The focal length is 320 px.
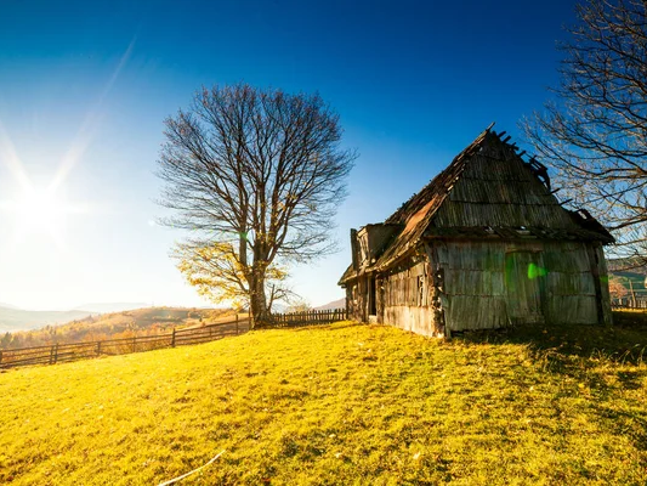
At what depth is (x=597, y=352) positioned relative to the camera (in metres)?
8.31

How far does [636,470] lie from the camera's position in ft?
12.9

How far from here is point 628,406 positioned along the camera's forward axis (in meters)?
5.55

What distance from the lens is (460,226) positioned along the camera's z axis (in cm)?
1160

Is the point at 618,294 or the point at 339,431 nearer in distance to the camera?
the point at 339,431

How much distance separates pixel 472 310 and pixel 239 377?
7.79 m

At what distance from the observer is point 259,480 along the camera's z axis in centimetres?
422

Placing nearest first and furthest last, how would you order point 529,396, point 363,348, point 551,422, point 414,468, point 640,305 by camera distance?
point 414,468 → point 551,422 → point 529,396 → point 363,348 → point 640,305

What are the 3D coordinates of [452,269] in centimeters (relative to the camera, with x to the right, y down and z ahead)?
(439, 90, 1112)

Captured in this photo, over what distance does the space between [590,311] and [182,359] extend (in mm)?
15552

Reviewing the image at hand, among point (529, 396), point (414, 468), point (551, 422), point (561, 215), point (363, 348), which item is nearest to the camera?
point (414, 468)

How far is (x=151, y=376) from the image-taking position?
9844mm

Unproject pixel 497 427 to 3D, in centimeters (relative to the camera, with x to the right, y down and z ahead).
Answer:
(270, 287, 509)

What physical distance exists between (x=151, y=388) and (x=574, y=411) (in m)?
9.37

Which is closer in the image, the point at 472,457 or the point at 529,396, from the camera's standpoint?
the point at 472,457

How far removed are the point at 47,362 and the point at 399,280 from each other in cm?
2336

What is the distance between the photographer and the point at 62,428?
251 inches

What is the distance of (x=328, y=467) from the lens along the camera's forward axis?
4419 mm

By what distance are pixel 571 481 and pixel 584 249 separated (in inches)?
454

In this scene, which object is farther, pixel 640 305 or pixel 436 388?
pixel 640 305

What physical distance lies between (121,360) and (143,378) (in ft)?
21.8

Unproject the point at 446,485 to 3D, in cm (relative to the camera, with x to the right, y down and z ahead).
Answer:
(145, 289, 386)

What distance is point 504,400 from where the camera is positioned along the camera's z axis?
5.99m
